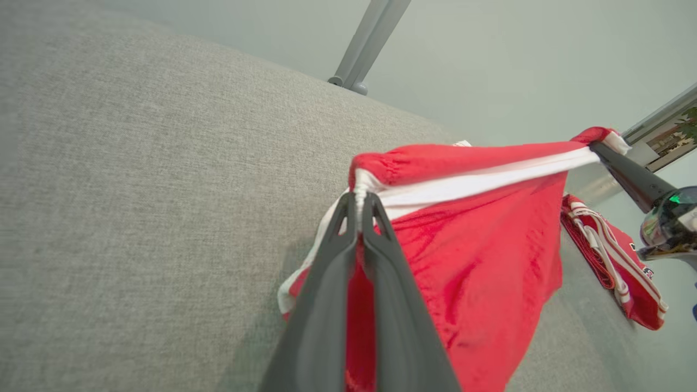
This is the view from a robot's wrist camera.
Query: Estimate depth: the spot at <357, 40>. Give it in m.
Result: 0.553 m
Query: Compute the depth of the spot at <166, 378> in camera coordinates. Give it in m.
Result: 0.096 m
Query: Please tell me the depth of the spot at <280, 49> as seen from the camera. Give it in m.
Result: 0.538 m
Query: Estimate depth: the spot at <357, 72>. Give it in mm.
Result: 614 mm
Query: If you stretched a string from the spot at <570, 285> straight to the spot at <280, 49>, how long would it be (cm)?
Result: 60.1 cm
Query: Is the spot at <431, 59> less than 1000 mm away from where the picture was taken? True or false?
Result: True
